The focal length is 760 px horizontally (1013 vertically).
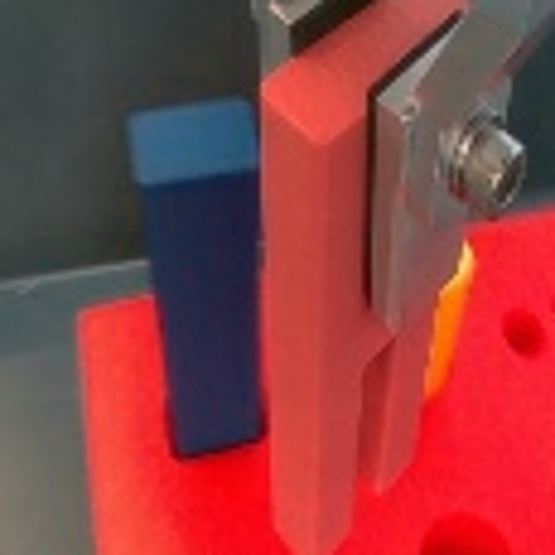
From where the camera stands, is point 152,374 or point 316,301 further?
point 152,374

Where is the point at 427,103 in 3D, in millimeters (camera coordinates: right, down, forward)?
(23, -20, 117)

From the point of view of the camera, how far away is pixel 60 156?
1.168 ft

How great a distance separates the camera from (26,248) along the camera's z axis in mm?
372

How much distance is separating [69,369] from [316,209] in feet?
0.822

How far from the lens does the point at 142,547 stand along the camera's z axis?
255mm

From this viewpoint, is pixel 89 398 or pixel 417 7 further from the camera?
pixel 89 398

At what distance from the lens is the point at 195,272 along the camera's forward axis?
0.721 ft

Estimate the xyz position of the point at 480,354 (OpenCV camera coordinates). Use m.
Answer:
(0.082, 0.023, 0.298)

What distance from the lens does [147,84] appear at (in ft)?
1.145

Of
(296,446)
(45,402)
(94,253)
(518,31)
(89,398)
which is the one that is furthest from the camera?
(94,253)

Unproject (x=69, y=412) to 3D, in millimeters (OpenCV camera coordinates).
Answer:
(-92, 46, 339)

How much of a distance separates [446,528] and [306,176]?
6.88 inches

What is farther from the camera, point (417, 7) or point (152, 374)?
point (152, 374)

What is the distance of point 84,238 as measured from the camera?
0.375 m

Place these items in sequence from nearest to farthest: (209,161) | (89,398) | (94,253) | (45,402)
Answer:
(209,161) → (89,398) → (45,402) → (94,253)

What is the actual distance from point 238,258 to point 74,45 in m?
0.155

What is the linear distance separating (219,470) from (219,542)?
0.022m

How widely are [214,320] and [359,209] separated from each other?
4.33 inches

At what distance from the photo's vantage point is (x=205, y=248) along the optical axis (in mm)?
215

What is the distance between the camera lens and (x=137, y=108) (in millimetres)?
354

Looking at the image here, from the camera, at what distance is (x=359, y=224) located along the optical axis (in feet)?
0.434

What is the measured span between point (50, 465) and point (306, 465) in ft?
0.637
